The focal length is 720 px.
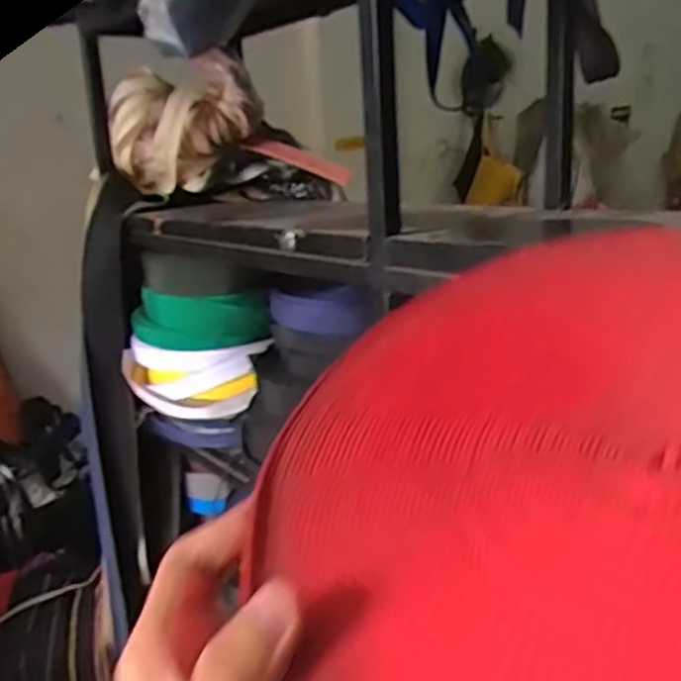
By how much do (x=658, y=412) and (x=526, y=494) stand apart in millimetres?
52

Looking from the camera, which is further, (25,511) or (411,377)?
(25,511)

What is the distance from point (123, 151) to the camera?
0.93m

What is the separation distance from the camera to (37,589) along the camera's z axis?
207.3 cm

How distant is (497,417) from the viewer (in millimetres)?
243

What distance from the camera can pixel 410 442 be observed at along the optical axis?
241 mm

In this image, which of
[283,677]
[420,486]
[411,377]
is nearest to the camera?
[283,677]

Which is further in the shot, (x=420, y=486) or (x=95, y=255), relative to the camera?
(x=95, y=255)

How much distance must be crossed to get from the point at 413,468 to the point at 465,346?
6.5 centimetres

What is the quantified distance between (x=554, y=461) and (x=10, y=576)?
2325 mm

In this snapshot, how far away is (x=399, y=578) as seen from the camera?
0.655 feet

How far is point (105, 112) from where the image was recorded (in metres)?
0.94

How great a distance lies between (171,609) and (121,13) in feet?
2.27

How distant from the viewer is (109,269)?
36.79 inches

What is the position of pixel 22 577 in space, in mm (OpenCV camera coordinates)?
(-954, 711, 2152)

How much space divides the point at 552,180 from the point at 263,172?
1.552ft

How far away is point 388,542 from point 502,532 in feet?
0.11

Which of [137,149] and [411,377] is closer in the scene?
[411,377]

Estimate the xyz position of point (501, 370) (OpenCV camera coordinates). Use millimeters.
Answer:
(59, 11, 263)

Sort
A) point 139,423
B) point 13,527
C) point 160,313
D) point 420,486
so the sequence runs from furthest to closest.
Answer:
1. point 13,527
2. point 139,423
3. point 160,313
4. point 420,486

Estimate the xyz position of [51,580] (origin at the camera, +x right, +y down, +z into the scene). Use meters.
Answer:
(-0.872, 0.725, 2.168)

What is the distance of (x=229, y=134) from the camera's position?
95.0 cm

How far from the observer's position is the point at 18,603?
1987mm
